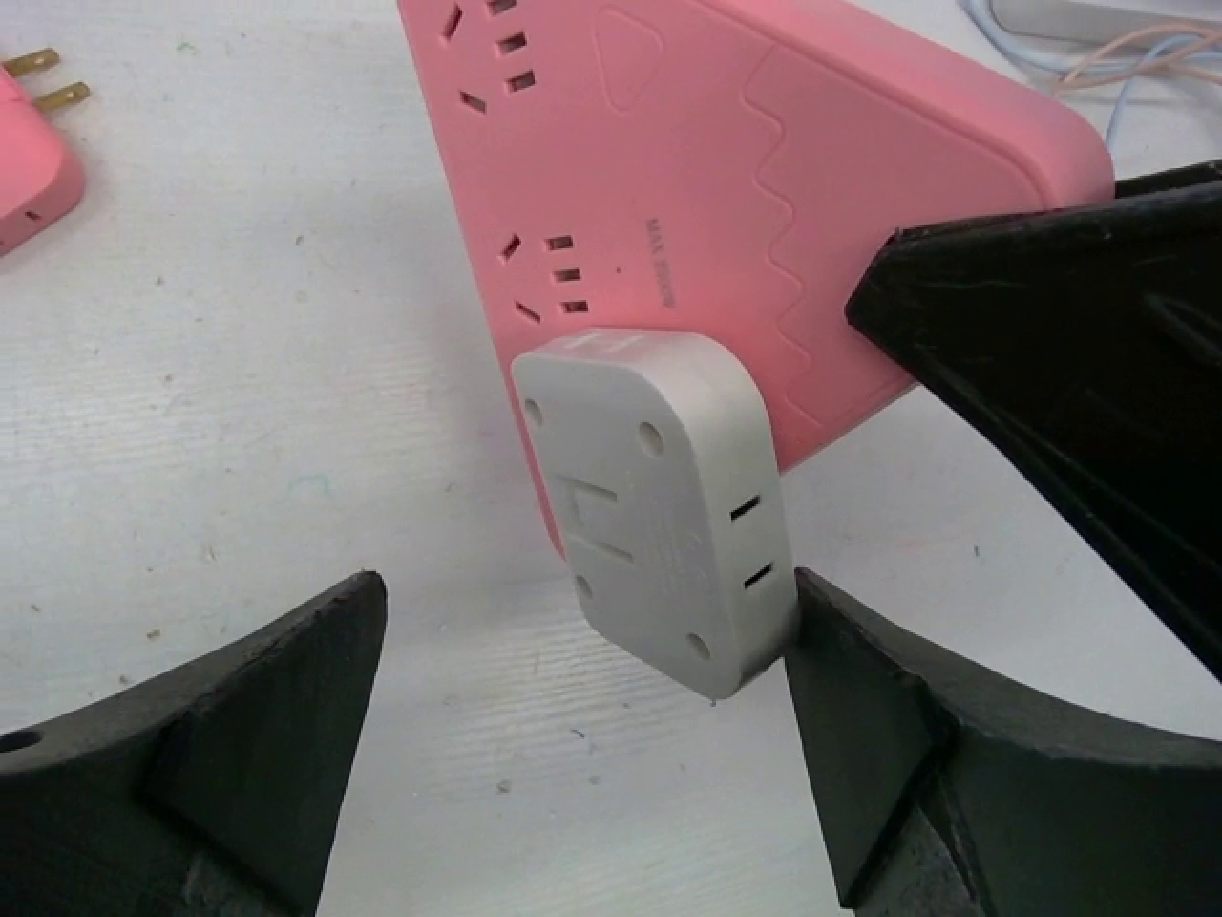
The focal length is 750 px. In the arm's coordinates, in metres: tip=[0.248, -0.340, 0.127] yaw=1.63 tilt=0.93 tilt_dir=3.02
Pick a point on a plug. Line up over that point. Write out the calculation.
Plug: pixel (659, 505)
Where the gripper would land: (582, 587)
Error right in the picture ≈ 0.006 m
Error up in the picture ≈ 0.016 m
Picture right, in the arm's axes = (cos(yaw), sin(yaw)) = (cos(1.63), sin(1.63)) = (-0.059, 0.998)
Picture up, in the arm's axes = (-sin(yaw), cos(yaw)) = (-0.998, -0.059)
Move = error right * picture right + error up * picture up = 0.006 * (-0.059, 0.998) + 0.016 * (-0.998, -0.059) = (-0.016, 0.005) m
Goal = tip + move = (0.248, -0.340) + (-0.016, 0.005) = (0.232, -0.335) m
Distance to move = sqrt((-0.016)^2 + 0.005^2) = 0.017 m
Lined up already (within 0.02 m)? 0.017 < 0.02, so yes
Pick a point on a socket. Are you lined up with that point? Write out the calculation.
Socket: pixel (802, 191)
Where the gripper would land: (582, 587)
Error right in the picture ≈ 0.022 m
Error up in the picture ≈ 0.060 m
Picture right, in the arm's axes = (cos(yaw), sin(yaw)) = (cos(1.63), sin(1.63)) = (-0.059, 0.998)
Picture up, in the arm's axes = (-sin(yaw), cos(yaw)) = (-0.998, -0.059)
Move = error right * picture right + error up * picture up = 0.022 * (-0.059, 0.998) + 0.060 * (-0.998, -0.059) = (-0.061, 0.018) m
Goal = tip + move = (0.248, -0.340) + (-0.061, 0.018) = (0.187, -0.322) m
Distance to move = sqrt((-0.061)^2 + 0.018^2) = 0.064 m
Lined up (within 0.02 m)? 0.064 >= 0.02, so no
